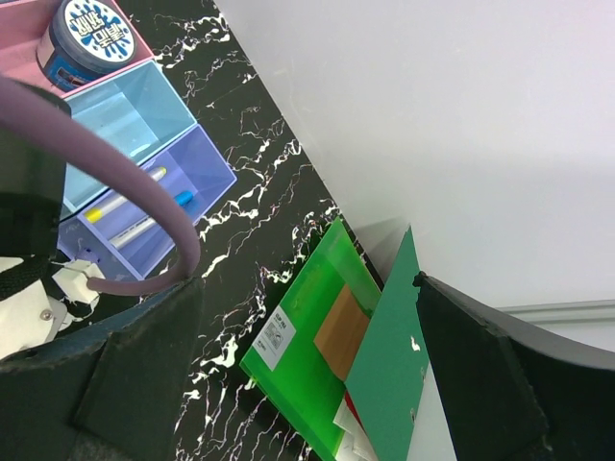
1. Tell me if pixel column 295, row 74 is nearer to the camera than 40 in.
Yes.
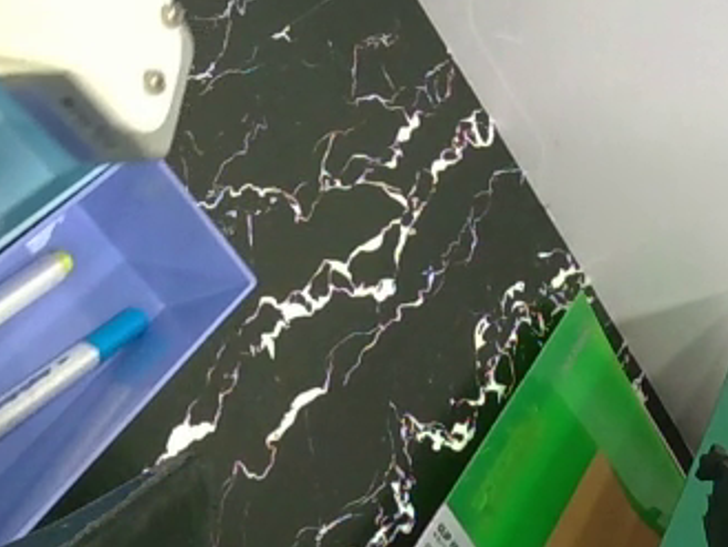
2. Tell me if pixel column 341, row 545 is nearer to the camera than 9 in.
No.
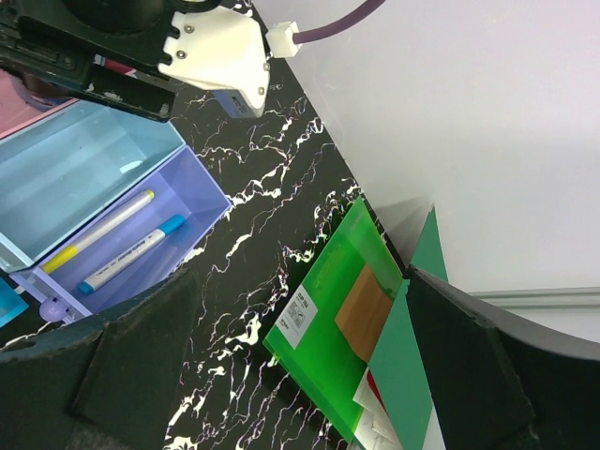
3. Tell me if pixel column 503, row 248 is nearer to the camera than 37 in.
Yes.
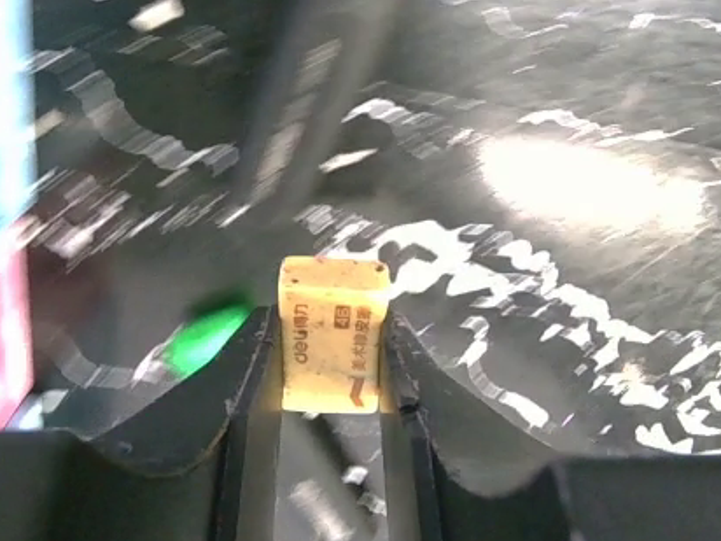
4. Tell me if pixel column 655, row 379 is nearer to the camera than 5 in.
No.
